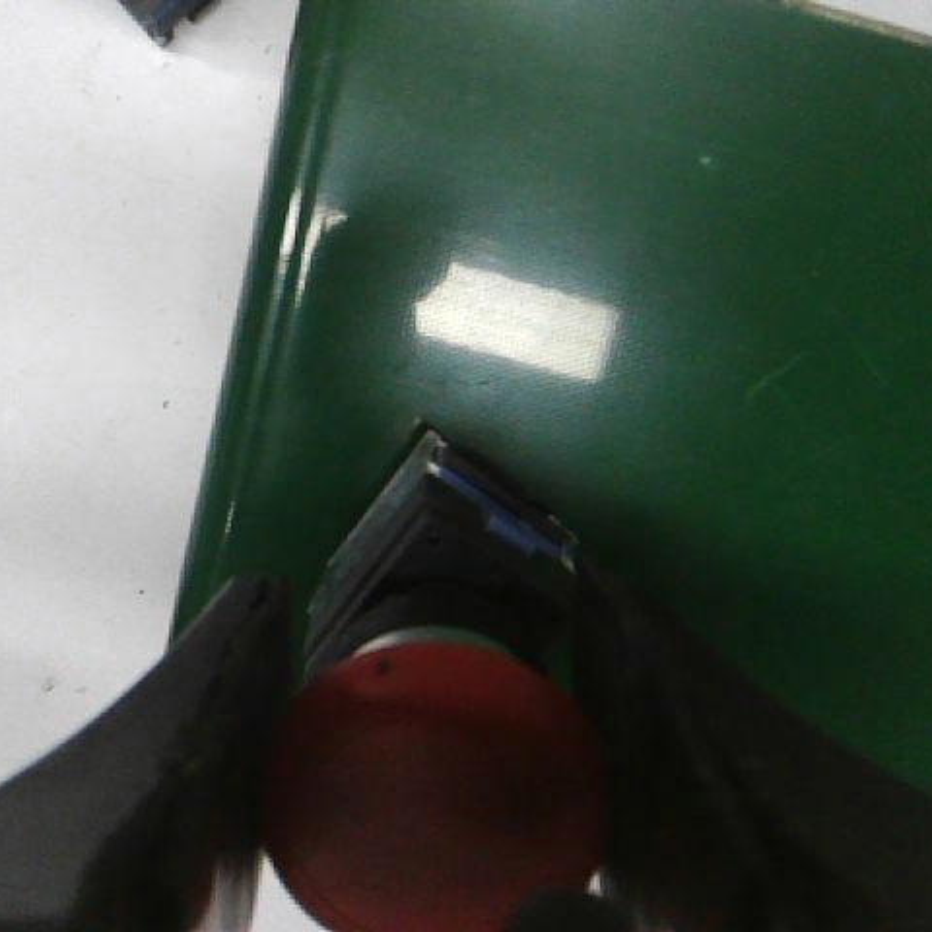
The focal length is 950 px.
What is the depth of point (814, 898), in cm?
6.4
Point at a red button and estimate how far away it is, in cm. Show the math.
Pixel: (437, 775)
Opposite edges: (268, 787), (602, 787)
Span in pixels = 602 - 268 = 334 px
Physical span: about 3.7 cm
Distance from the camera = focal length * physical span / span in pixels = 950 * 3.7 / 334 = 10.5 cm
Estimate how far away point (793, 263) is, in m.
0.173
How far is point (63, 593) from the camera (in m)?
0.244
